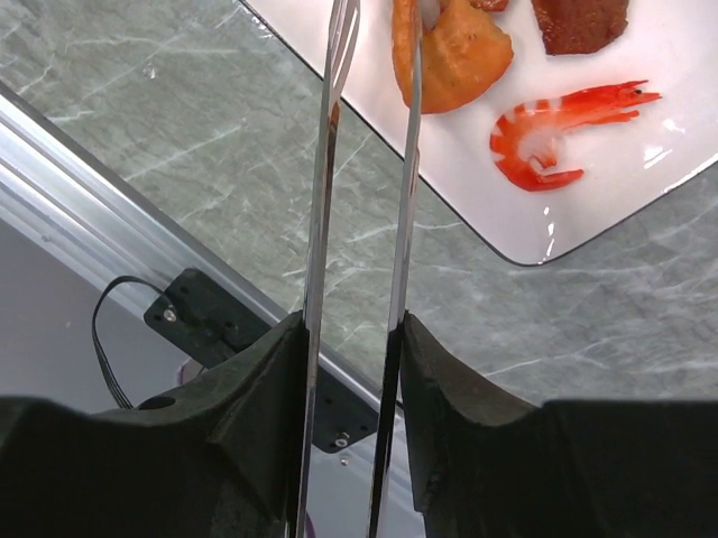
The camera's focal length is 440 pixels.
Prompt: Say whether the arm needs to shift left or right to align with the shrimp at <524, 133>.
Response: Right

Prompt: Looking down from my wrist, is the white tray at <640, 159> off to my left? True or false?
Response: False

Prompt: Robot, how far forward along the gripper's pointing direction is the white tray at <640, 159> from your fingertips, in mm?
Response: 93 millimetres

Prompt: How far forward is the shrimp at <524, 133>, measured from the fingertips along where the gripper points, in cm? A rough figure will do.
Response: 11 centimetres

